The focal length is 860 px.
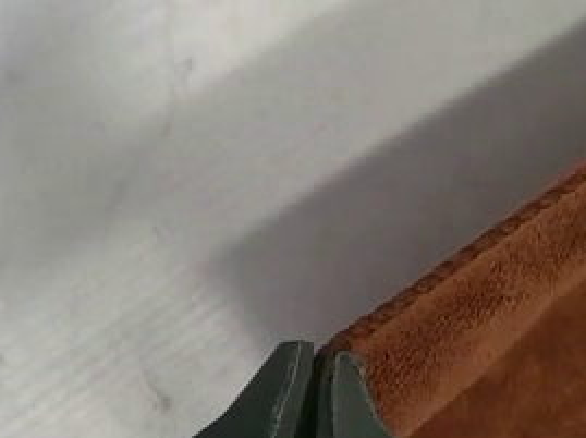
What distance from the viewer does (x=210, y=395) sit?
23.1 centimetres

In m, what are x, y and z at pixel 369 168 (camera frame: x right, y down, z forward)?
(0.020, -0.013, 0.229)

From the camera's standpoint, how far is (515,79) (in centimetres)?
23.5

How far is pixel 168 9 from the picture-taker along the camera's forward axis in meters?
0.21

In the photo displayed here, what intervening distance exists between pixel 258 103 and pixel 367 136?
0.03 meters

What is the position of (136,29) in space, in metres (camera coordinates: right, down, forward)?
(-0.036, -0.044, 0.205)

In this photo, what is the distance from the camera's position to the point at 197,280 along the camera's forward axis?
22.3 cm

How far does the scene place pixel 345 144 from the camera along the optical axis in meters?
0.23

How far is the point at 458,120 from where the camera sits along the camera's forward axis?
0.23m

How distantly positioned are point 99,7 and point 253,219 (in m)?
0.06

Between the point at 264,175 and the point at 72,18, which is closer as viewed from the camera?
the point at 72,18

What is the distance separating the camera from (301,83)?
0.22 metres

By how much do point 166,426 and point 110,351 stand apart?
0.087ft

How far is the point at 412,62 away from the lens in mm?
226

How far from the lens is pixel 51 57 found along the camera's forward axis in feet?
0.66

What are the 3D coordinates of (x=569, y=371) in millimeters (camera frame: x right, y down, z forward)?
(80, 44, 242)

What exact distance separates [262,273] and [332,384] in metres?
0.11

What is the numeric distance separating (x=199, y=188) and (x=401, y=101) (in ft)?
0.19
